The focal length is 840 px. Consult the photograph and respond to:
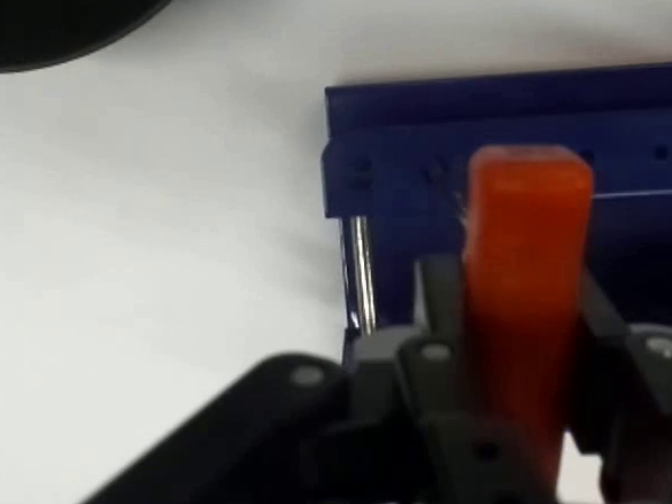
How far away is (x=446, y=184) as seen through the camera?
0.240 m

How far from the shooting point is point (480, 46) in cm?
32.0

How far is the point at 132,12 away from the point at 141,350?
5.39 inches

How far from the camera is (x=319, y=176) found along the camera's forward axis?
1.086ft

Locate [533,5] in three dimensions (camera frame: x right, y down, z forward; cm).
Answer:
(7.4, -9.2, 31.7)

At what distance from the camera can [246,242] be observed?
336mm

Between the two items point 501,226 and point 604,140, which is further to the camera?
point 604,140

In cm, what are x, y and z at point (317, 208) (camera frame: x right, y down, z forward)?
(-0.7, -1.7, 33.2)

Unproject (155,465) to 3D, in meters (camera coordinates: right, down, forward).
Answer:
(-0.021, 0.025, 0.099)

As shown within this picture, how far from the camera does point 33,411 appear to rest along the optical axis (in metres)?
0.352

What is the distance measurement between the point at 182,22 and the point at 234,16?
2.0 cm

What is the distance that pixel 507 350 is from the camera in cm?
14.2

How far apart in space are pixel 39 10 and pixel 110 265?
0.323 feet

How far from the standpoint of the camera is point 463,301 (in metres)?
0.146

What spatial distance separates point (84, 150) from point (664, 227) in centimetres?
22.4

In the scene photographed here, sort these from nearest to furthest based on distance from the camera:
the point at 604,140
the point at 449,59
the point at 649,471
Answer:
the point at 649,471, the point at 604,140, the point at 449,59

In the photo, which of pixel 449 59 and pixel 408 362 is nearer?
pixel 408 362

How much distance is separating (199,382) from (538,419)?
22.1cm

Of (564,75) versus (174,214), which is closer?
(564,75)

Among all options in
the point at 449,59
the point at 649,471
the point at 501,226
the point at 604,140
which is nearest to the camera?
the point at 649,471

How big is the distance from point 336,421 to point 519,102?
184 mm

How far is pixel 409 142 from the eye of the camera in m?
0.240

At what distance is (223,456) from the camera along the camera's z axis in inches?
3.97
